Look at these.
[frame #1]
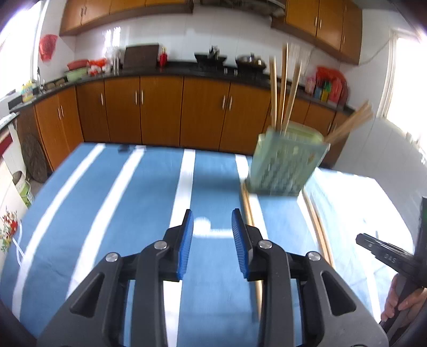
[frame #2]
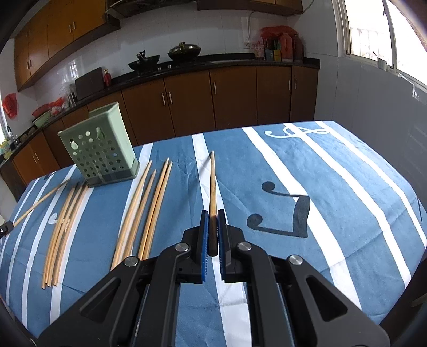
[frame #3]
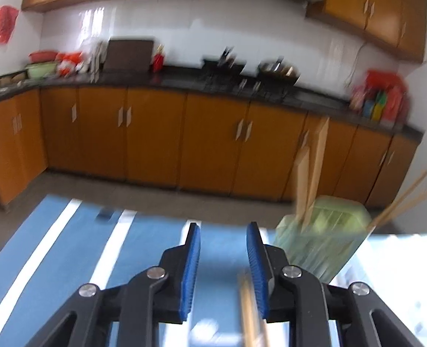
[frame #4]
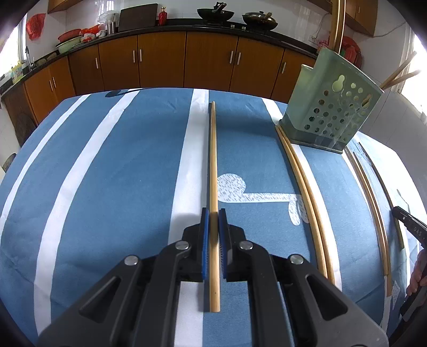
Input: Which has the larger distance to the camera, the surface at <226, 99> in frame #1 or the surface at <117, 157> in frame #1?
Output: The surface at <226, 99> in frame #1
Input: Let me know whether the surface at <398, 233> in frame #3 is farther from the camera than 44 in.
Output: Yes
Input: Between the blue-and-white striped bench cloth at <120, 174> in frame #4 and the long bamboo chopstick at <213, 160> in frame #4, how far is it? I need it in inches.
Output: 3.8 in
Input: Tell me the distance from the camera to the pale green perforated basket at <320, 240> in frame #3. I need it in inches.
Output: 10.7 in
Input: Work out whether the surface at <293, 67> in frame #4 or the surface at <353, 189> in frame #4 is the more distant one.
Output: The surface at <293, 67> in frame #4
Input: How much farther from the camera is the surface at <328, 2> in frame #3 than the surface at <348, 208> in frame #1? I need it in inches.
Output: 31.1 in
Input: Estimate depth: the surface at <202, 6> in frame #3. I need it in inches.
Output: 59.2 in
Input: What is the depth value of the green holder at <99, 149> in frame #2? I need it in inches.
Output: 9.8 in
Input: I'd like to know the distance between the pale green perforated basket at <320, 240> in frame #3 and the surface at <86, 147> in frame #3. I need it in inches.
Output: 64.3 in
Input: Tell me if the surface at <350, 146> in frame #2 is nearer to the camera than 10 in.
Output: No
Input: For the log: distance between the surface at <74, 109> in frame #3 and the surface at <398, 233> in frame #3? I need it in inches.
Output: 110.2 in
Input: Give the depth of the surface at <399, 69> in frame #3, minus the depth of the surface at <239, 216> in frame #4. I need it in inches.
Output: 56.1 in
